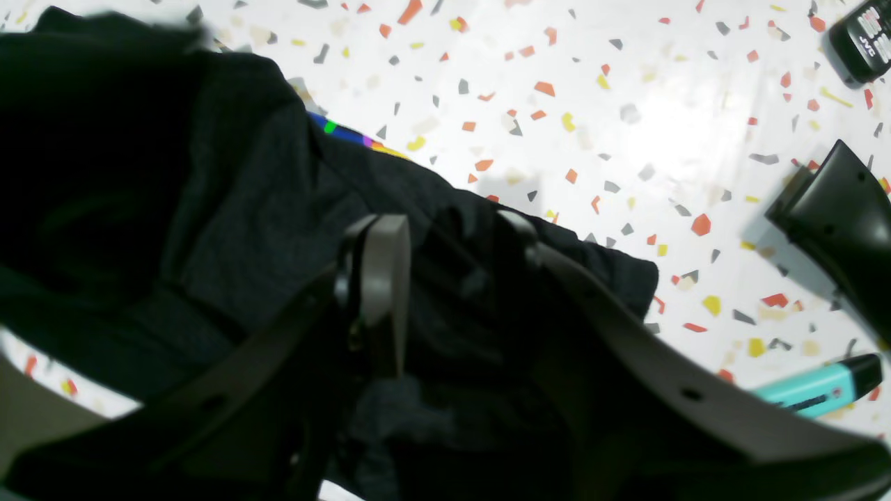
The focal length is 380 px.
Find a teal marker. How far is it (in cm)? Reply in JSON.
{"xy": [811, 390], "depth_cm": 24.6}
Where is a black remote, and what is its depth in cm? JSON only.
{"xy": [864, 35], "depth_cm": 25.9}
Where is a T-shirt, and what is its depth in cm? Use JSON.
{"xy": [266, 209], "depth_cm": 20.1}
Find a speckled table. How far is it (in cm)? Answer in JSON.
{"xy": [627, 126], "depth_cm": 25.2}
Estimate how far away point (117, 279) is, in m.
0.210
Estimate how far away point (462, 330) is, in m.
0.231
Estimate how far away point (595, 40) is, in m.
0.255
